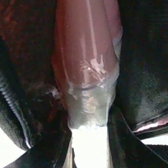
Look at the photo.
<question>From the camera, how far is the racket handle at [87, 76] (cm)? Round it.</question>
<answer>approximately 11 centimeters</answer>
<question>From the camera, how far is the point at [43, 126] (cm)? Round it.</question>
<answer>approximately 12 centimeters</answer>
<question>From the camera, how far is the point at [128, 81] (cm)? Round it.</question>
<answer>approximately 13 centimeters</answer>
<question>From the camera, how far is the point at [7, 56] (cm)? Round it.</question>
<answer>approximately 8 centimeters</answer>
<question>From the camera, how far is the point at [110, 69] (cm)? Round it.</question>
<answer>approximately 11 centimeters</answer>
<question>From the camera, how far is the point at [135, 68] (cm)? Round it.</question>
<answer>approximately 12 centimeters</answer>
